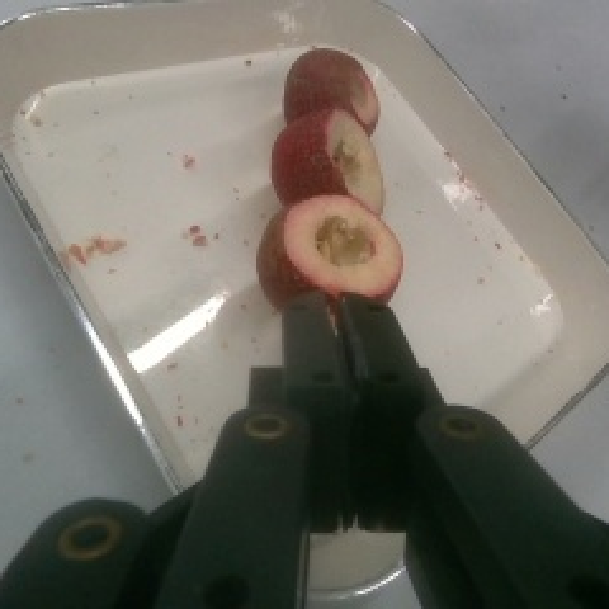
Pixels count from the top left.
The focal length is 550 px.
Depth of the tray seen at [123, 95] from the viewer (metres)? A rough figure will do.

0.15

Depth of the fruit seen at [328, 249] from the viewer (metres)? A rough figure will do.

0.10

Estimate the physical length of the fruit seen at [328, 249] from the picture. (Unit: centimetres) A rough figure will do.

3

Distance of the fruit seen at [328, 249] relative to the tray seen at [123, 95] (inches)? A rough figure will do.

3

